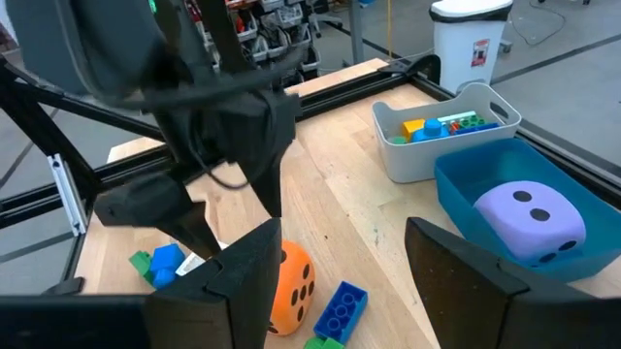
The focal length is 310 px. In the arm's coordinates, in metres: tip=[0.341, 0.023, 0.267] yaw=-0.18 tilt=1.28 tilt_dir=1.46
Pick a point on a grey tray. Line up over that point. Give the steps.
Grey tray: pixel (408, 154)
Going straight down, the gripper lands: below the image
Error right in the image ≈ 0.084 m
Error up in the image ≈ 0.298 m
Image right, in the arm's axes = (cos(yaw), sin(yaw)) = (cos(-0.18), sin(-0.18)) = (0.984, -0.179)
Image up, in the arm's axes = (-sin(yaw), cos(yaw)) = (0.179, 0.984)
Move = error right × image right + error up × image up = 0.084 × (0.984, -0.179) + 0.298 × (0.179, 0.984) = (0.136, 0.278) m
New position = tip + move = (0.341, 0.023) + (0.136, 0.278) = (0.477, 0.301) m
Length of the move = √(0.136² + 0.278²) = 0.309 m
Lined up already (within 0.02 m)? 0.309 ≥ 0.02, so no
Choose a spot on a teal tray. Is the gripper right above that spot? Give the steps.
Teal tray: pixel (466, 179)
Going straight down, the gripper lands: below the image
Error right in the image ≈ 0.161 m
Error up in the image ≈ 0.280 m
Image right, in the arm's axes = (cos(yaw), sin(yaw)) = (cos(-0.18), sin(-0.18)) = (0.984, -0.179)
Image up, in the arm's axes = (-sin(yaw), cos(yaw)) = (0.179, 0.984)
Move = error right × image right + error up × image up = 0.161 × (0.984, -0.179) + 0.280 × (0.179, 0.984) = (0.209, 0.247) m
New position = tip + move = (0.341, 0.023) + (0.209, 0.247) = (0.550, 0.270) m
Length of the move = √(0.209² + 0.247²) = 0.324 m
Lined up (within 0.02 m)? 0.324 ≥ 0.02, so no
